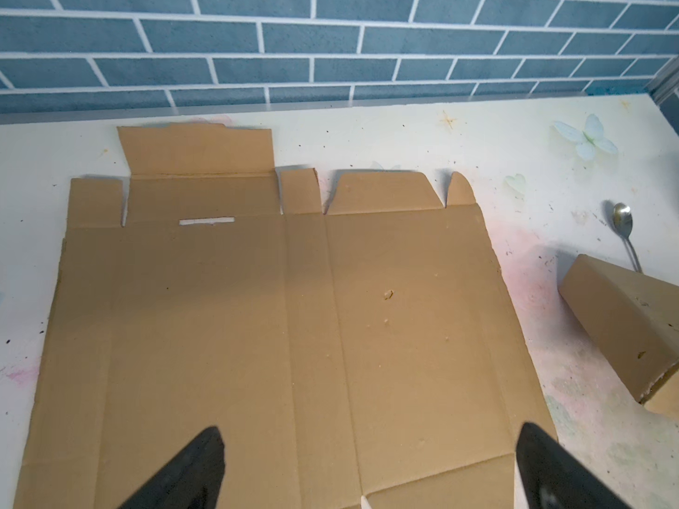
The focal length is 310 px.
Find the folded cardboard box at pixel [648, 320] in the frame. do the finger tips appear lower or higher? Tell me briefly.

The finger tips are lower in the frame.

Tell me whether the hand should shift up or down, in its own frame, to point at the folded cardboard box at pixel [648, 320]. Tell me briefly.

It's down in the gripper's frame.

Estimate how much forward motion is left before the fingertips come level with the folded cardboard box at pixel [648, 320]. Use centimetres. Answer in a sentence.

In the pointing direction, the distance still to close between the jaws and the folded cardboard box at pixel [648, 320] is 15.8 centimetres.

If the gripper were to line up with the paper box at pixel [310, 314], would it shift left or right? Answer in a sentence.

Horizontally, the paper box at pixel [310, 314] is offset from the gripper to the left.

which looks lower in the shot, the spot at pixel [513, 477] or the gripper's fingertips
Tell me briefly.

In the shot, the spot at pixel [513, 477] appears lower than the gripper's fingertips.

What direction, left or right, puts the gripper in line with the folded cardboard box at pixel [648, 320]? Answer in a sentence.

To line up with the folded cardboard box at pixel [648, 320], the gripper must shift right.

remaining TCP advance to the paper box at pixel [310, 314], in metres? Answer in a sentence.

The fingertips would come level with the paper box at pixel [310, 314] after a forward move of 0.208 metres.

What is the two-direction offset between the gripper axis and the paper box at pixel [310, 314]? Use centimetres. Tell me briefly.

You'd move 5.6 centimetres left and 11.0 centimetres down.

